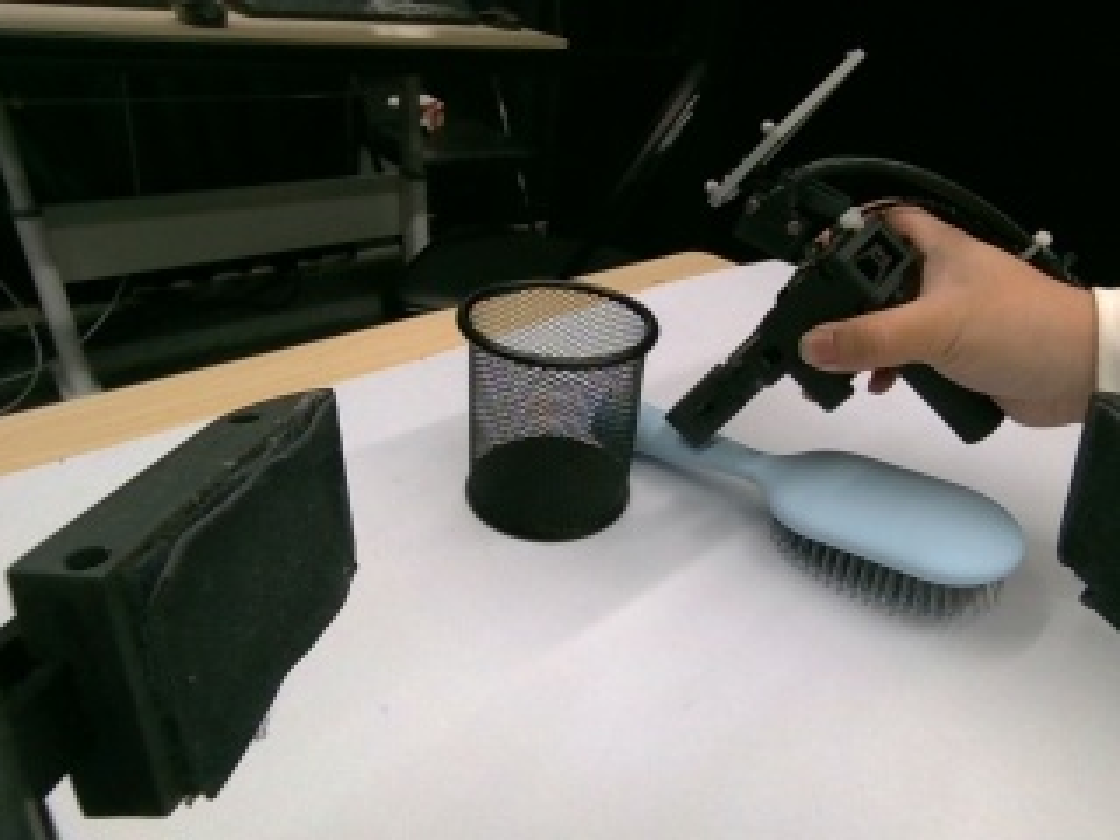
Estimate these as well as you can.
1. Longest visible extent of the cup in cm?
About 12.8 cm.
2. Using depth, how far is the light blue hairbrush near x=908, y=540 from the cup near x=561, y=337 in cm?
About 19.3 cm.
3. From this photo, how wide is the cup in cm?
About 7.3 cm.
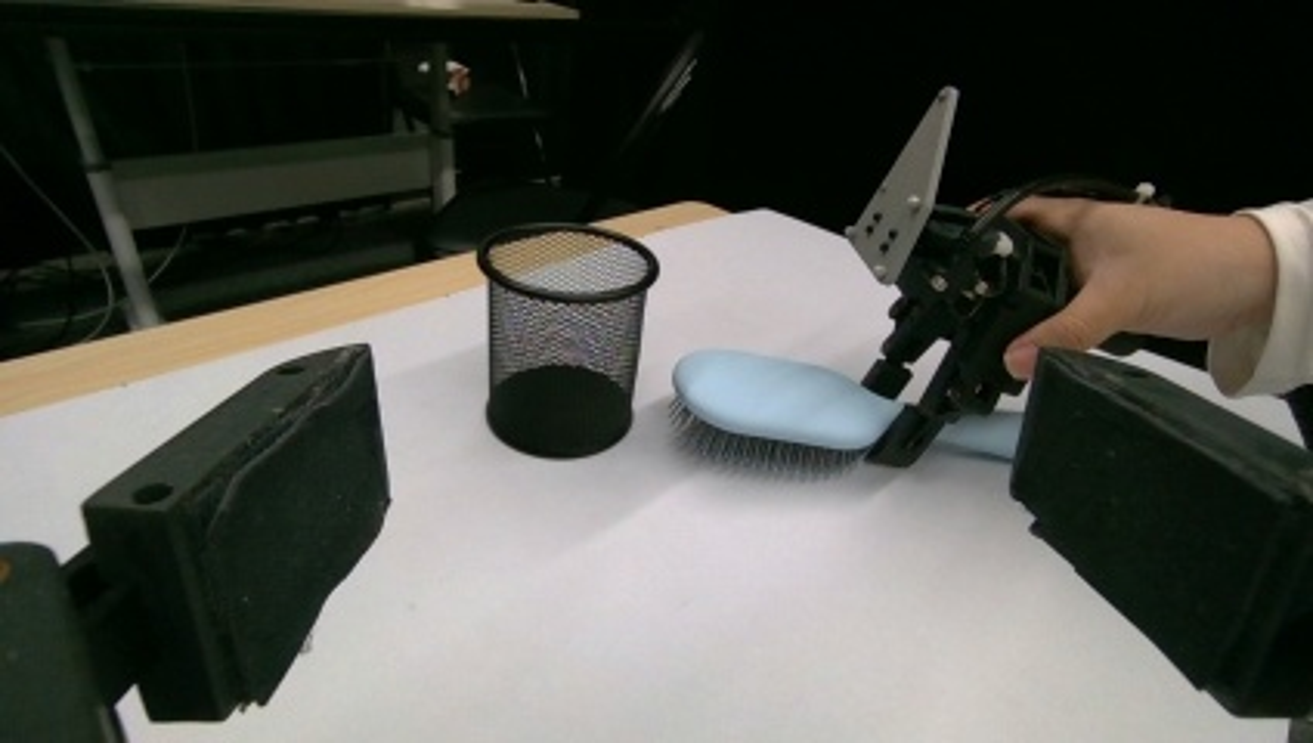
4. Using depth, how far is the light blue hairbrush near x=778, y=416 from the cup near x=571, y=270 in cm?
About 14.0 cm.
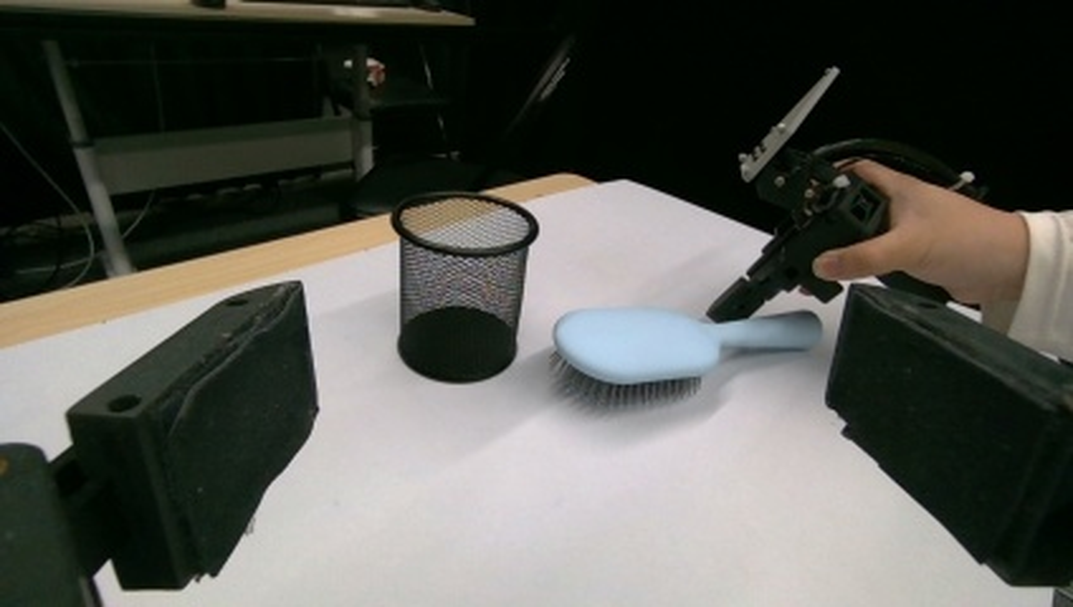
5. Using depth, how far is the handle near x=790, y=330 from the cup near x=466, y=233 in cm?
About 25.4 cm.
